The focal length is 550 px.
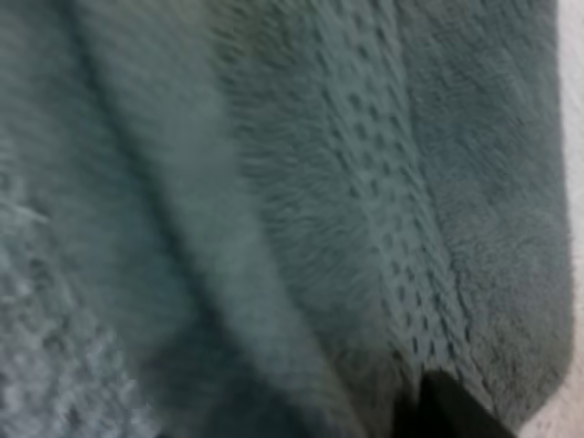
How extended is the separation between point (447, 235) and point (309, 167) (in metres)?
0.046

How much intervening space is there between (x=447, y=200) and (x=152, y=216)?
76mm

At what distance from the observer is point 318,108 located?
104 mm

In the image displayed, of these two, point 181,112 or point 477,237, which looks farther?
point 477,237

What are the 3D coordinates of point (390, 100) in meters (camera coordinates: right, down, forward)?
(0.019, -0.026, 0.116)

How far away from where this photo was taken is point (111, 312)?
0.080 meters

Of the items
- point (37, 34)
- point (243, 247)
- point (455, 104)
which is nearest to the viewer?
point (37, 34)

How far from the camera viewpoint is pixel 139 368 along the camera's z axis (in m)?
0.083

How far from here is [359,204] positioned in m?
0.113

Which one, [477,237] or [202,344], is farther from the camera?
[477,237]

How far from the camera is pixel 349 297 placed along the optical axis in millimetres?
110

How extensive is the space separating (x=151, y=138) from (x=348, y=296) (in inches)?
1.96

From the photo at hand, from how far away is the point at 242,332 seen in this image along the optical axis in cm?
9.4

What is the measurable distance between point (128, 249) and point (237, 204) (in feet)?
0.068

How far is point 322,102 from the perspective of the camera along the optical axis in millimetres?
104

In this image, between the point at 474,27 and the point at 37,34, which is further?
the point at 474,27

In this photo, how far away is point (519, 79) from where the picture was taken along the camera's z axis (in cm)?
15.2

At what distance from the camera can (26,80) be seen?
0.234 feet

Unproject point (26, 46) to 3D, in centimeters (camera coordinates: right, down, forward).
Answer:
(-3.5, -2.3, 7.1)

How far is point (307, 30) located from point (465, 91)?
0.175ft

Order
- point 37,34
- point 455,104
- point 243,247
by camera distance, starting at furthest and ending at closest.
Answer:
point 455,104 > point 243,247 > point 37,34

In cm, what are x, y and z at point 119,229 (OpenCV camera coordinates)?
(-2.6, 0.0, 8.1)

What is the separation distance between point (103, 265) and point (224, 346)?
0.081 feet
